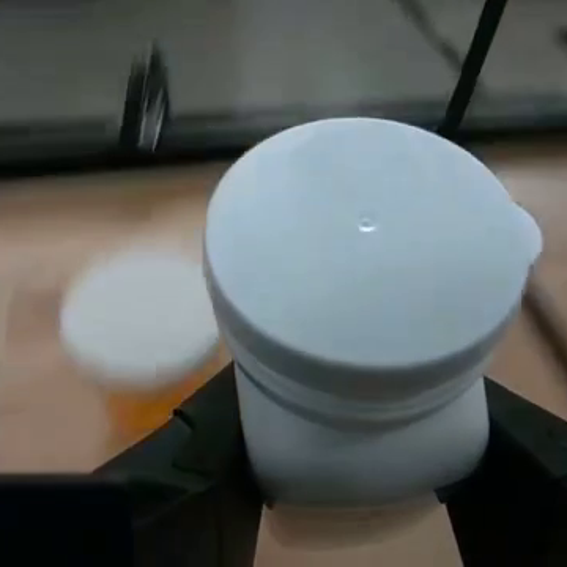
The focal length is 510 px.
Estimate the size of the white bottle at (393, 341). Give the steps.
True size ~ 5.7 cm
Edge pixels: (340, 118), (431, 501)
Size in pixels = sqrt((431 - 340)**2 + (501 - 118)**2) = 394 px
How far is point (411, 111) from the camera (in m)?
0.334
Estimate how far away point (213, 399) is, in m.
0.079
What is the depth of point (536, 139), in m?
0.354
